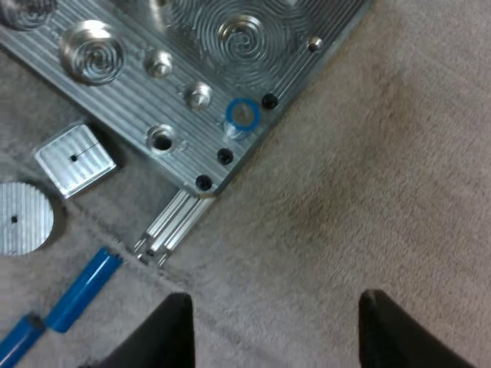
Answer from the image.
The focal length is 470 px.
The way the blue cylinder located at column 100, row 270 must go, vertically in the frame, to land at the metal fixture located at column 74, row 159 is up.
For the grey disc versus the blue cylinder in the camera frame, the vertical direction is up.
To place the blue cylinder at the grey disc, the robot would have to move it horizontally to the left in the image.
